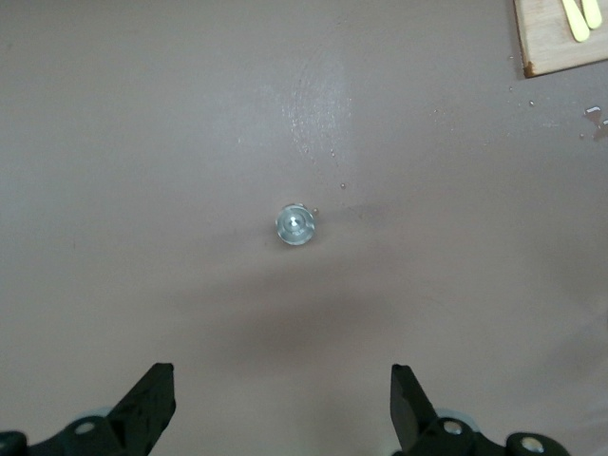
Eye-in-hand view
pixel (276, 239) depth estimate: 0.58 metres
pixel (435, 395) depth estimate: 0.63 metres
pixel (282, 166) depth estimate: 0.56 metres
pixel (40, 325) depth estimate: 0.57 metres
